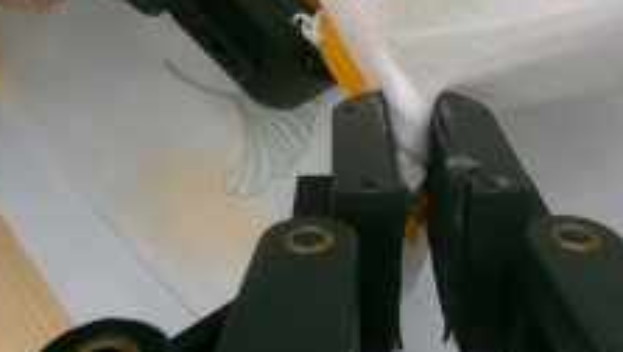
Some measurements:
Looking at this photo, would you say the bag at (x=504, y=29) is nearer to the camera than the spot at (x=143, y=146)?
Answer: yep
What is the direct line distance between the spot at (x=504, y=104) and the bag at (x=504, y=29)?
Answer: 0.020 m
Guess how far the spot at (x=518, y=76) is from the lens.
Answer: 0.127 m
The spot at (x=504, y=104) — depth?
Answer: 0.137 m
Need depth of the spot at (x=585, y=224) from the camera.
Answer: 0.071 m
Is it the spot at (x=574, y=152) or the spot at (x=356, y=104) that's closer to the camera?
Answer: the spot at (x=356, y=104)
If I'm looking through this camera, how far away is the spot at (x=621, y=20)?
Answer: 0.134 m
